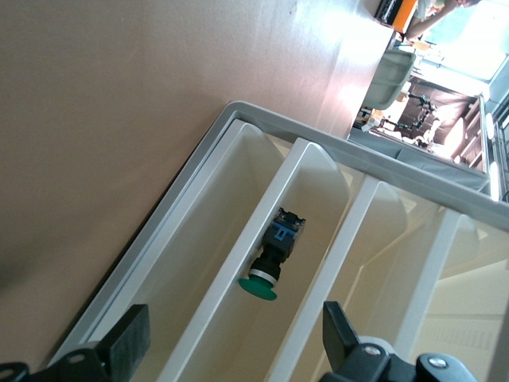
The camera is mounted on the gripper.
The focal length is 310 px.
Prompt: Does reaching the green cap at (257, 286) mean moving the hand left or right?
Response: right

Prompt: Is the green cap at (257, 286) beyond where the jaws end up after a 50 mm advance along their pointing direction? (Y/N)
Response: Y

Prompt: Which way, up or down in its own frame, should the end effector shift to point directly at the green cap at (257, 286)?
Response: down

